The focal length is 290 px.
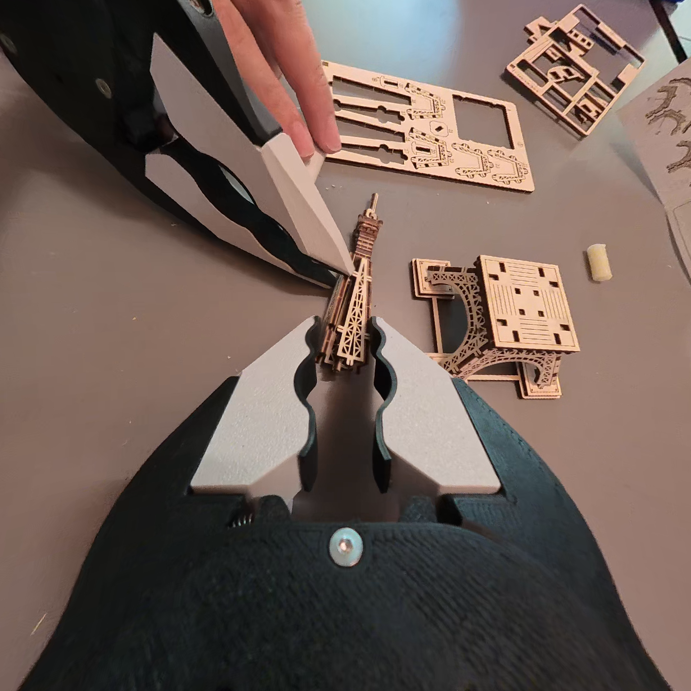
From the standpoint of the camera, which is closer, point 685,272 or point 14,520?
point 14,520

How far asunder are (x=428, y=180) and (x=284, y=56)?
0.12 metres

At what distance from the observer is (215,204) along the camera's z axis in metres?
0.14

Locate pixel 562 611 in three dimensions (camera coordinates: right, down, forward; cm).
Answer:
(3.2, 3.9, 4.3)

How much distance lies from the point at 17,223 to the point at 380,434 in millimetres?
200

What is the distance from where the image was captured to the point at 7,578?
10.5 centimetres

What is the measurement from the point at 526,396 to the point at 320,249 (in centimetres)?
13.8

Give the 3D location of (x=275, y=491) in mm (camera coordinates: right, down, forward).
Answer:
(-16, 34, 68)

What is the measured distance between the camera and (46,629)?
0.10 metres

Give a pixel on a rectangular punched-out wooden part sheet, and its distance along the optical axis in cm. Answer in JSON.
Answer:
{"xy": [430, 123], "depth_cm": 21.4}

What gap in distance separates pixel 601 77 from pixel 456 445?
0.42 meters

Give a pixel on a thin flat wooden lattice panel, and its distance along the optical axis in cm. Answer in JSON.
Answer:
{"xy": [334, 299], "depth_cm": 15.0}

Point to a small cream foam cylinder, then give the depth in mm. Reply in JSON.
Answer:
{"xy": [598, 267], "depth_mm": 199}

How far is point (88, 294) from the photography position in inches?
5.45

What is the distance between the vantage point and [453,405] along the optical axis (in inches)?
3.28

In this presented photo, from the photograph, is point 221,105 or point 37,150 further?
point 37,150

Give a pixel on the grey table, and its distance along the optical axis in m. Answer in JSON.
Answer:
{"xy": [149, 318], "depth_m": 0.141}

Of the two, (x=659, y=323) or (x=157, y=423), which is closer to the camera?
(x=157, y=423)

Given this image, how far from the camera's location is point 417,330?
167 millimetres

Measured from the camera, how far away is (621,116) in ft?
0.79

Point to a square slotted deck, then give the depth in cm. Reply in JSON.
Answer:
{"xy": [523, 299], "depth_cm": 14.0}

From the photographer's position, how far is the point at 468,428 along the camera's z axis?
76 mm
